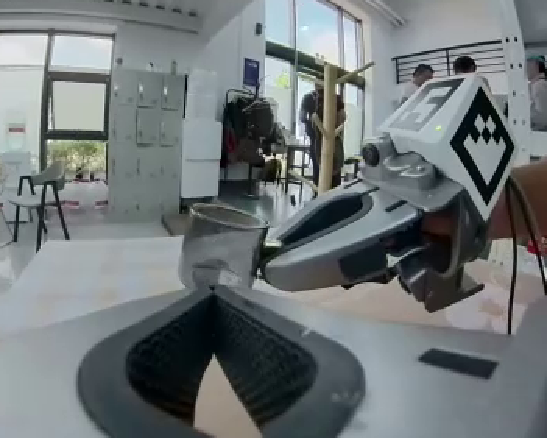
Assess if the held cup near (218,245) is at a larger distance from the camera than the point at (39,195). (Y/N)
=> N
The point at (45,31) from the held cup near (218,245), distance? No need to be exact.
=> 4.07 m
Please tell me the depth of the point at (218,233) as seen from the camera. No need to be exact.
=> 0.14 m
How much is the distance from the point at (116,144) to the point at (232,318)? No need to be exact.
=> 2.83 m
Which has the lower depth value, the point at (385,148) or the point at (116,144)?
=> the point at (385,148)
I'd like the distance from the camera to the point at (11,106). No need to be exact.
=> 1.62 m
